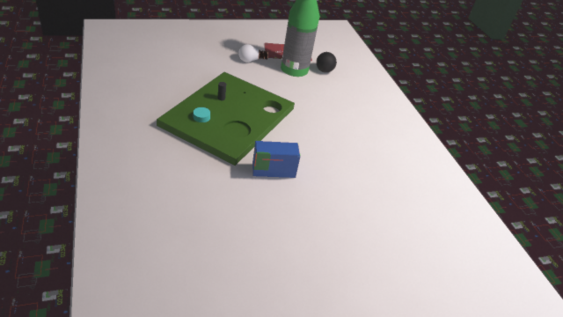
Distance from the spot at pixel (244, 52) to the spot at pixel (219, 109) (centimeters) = 16.0
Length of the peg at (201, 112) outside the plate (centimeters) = 0.9
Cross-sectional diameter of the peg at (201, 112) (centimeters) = 2.4
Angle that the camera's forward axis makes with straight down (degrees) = 49
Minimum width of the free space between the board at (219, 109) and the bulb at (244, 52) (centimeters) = 5.7
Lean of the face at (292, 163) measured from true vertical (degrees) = 0
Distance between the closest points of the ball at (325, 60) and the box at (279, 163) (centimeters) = 24.7
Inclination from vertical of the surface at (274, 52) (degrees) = 90
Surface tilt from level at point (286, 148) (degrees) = 0
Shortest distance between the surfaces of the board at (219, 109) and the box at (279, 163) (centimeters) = 1.6
